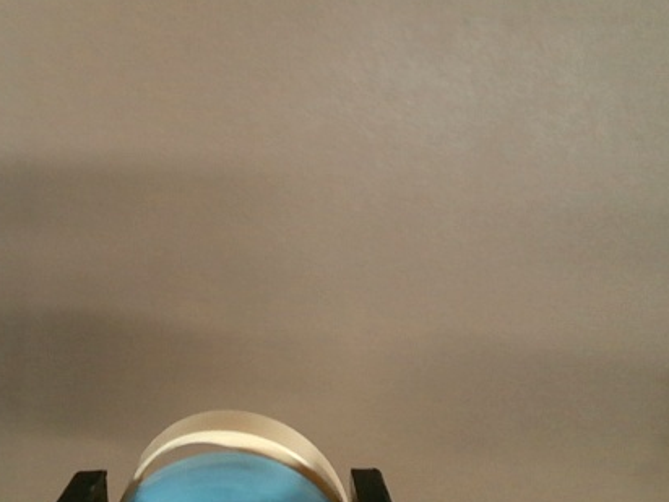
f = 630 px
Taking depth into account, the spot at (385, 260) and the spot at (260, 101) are 4 inches apart.
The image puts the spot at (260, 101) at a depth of 12 inches.
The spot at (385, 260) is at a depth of 12 inches.
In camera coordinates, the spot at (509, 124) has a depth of 12 inches.
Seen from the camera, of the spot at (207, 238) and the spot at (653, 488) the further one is the spot at (653, 488).
